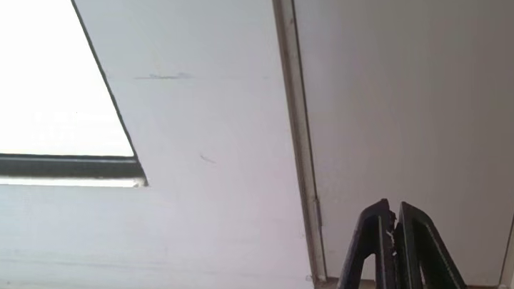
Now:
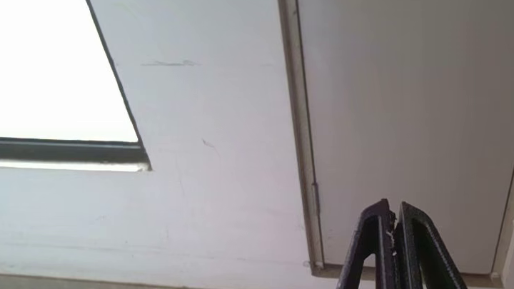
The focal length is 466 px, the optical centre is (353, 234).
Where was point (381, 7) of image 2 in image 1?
[382, 15]
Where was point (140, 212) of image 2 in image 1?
[137, 227]
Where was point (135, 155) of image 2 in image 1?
[131, 170]
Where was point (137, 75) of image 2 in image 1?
[130, 89]
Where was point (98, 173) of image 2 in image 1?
[94, 188]
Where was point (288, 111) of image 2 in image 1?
[287, 124]
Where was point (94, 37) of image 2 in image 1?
[86, 50]
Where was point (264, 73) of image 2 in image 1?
[261, 86]
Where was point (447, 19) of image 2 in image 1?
[451, 27]
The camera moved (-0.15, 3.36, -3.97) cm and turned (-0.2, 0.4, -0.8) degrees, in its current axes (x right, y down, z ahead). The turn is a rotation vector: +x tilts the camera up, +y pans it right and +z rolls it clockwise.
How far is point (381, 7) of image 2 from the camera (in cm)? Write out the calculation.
Same point in image 1: (382, 15)
Lens distortion: small
Without the rotation = (382, 15) rotated by (0.2, -0.4, 0.8) degrees = (382, 14)
Parallax in y = 14 - 7 = 7 px, too small to triangulate
Estimated depth ~ 94.6 cm
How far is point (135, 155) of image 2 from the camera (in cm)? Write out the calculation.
Same point in image 1: (131, 170)
Lens distortion: small
Without the rotation = (131, 170) rotated by (0.2, -0.4, 0.8) degrees = (128, 165)
Parallax in y = 165 - 155 = 10 px
Pixels from centre = 165 - 234 = -69 px
Depth = (focal length * move down - pixels from centre * move ahead) / parallax = (466 * 3.36 - (-69) * (-3.97)) / 10 = (1565.76 - 273.93) / 10 = 1291.83 / 10 = 129.2 cm
